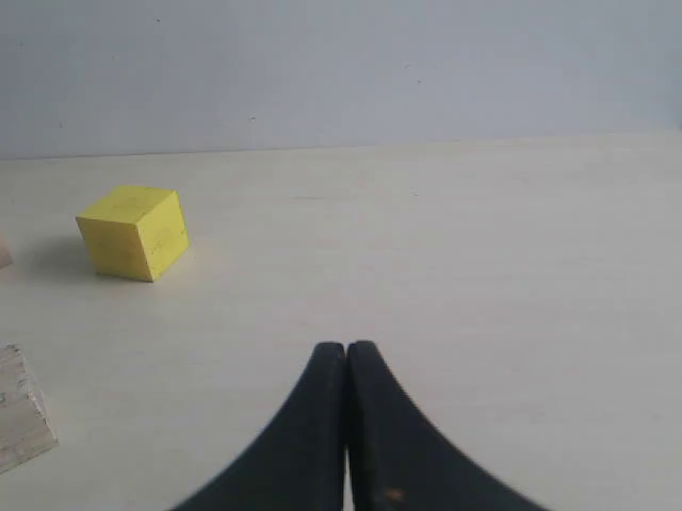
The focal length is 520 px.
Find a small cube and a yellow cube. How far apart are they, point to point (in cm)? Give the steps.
Small cube: at (27, 435), depth ≈ 31.0 cm
Yellow cube: at (133, 231), depth ≈ 43.8 cm
Gap across the image ≈ 12.1 cm
Depth gap = 43.8 − 31.0 = 12.8 cm
Total distance = √(gap across the image² + depth gap²) = √(12.1² + 12.8²) = 17.6 cm
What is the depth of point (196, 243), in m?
0.516
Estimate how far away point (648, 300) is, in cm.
41.3
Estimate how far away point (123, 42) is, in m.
0.632
